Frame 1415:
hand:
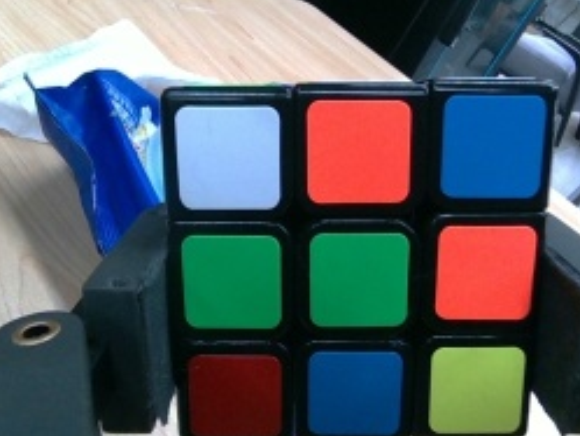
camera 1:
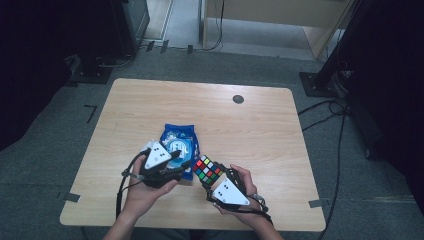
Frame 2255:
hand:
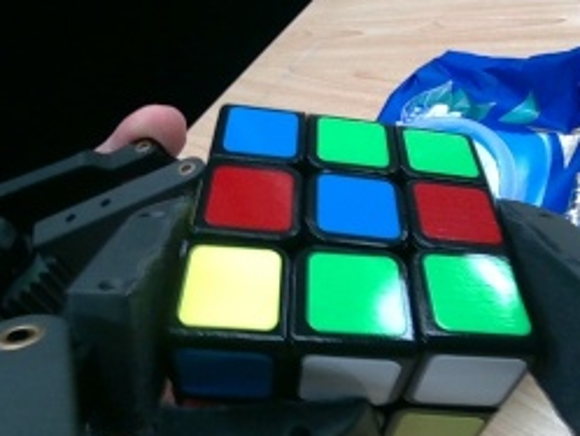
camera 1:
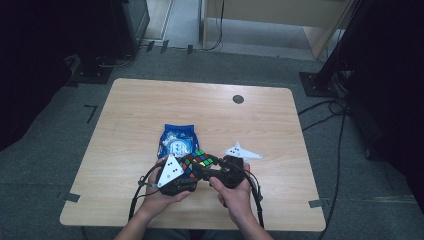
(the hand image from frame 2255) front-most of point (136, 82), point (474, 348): point (474, 348)
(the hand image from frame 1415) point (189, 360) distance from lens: 0.083 metres
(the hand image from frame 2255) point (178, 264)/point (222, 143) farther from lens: point (222, 143)
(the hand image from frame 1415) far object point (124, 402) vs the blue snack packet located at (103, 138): the blue snack packet located at (103, 138)
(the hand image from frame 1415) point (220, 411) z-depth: 0.084 metres
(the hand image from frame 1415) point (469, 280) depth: 0.079 metres
